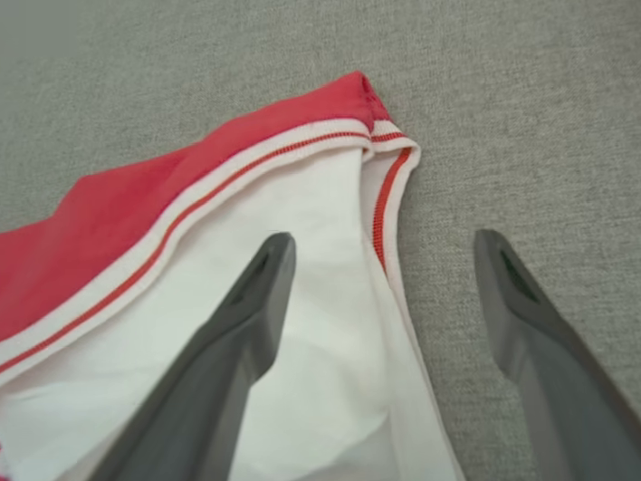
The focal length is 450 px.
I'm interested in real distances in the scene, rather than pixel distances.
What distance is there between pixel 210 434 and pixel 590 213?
0.392 ft

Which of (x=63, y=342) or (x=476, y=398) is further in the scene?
(x=63, y=342)

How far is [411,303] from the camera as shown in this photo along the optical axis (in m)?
0.14

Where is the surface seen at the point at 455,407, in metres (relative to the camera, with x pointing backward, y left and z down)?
(-0.125, -0.038, 0.047)

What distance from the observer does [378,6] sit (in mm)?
193

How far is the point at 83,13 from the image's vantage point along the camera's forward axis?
30.0 cm

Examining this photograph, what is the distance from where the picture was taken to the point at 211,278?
14.7 centimetres

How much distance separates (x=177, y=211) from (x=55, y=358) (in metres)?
0.06

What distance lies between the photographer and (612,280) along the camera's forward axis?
11.9 centimetres

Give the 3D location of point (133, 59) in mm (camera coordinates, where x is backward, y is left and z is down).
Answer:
(-247, 103, -100)

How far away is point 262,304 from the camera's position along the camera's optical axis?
8.5 cm

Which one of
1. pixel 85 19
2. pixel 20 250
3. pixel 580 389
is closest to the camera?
pixel 580 389

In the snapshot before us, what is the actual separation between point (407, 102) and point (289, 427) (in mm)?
119

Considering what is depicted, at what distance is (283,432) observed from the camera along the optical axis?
0.12 m

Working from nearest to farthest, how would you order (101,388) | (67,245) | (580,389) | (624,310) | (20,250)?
(580,389) → (624,310) → (101,388) → (67,245) → (20,250)

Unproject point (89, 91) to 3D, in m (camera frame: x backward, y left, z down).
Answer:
(-0.250, 0.127, -0.082)

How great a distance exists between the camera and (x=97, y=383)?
0.15 meters

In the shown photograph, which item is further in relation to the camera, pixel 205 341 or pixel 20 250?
pixel 20 250

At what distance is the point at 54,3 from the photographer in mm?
330

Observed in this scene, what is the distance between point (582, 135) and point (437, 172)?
49 millimetres

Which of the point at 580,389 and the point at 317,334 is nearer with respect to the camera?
the point at 580,389

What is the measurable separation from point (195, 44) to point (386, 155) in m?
0.14

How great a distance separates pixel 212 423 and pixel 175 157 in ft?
0.43
